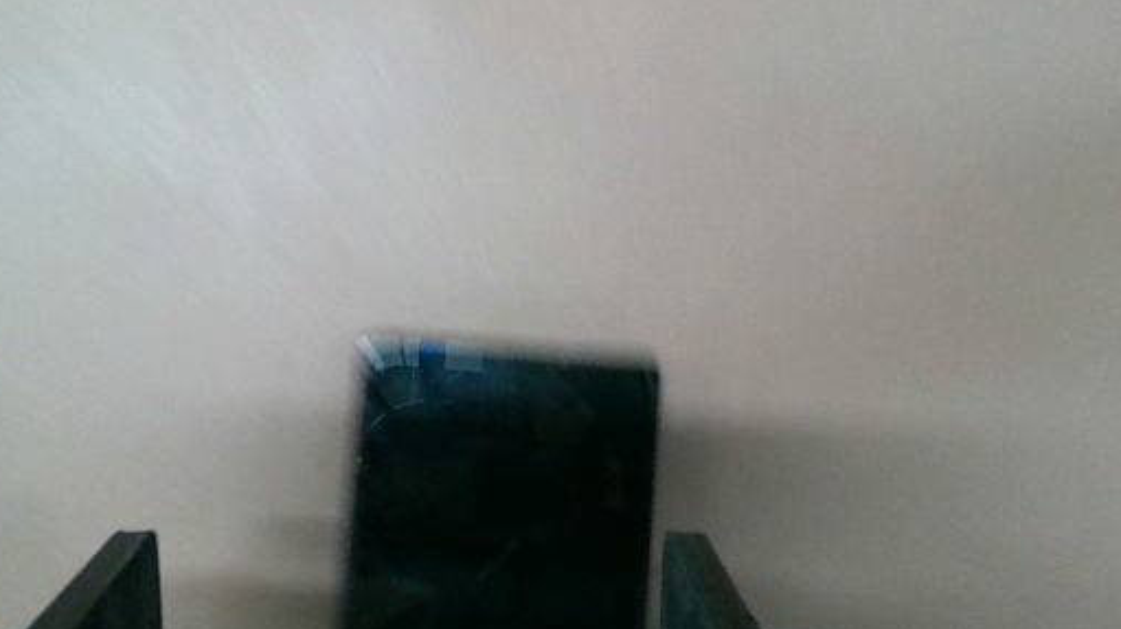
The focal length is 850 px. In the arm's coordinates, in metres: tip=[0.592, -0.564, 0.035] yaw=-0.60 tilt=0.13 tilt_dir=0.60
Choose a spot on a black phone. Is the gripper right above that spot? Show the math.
Black phone: at (494, 592)
Where the gripper would land: (412, 550)
Error right in the picture ≈ 0.016 m
Error up in the picture ≈ -0.009 m
Picture right, in the arm's axes = (cos(yaw), sin(yaw)) = (cos(-0.60), sin(-0.60)) = (0.825, -0.565)
Picture up, in the arm's axes = (-sin(yaw), cos(yaw)) = (0.565, 0.825)
Move = error right × picture right + error up × picture up = 0.016 × (0.825, -0.565) + (-0.009) × (0.565, 0.825) = (0.008, -0.016) m
Goal = tip + move = (0.592, -0.564) + (0.008, -0.016) = (0.600, -0.580) m
Distance to move = √(0.008² + (-0.016)²) = 0.018 m
Lined up (within 0.02 m)? 0.018 < 0.02, so yes
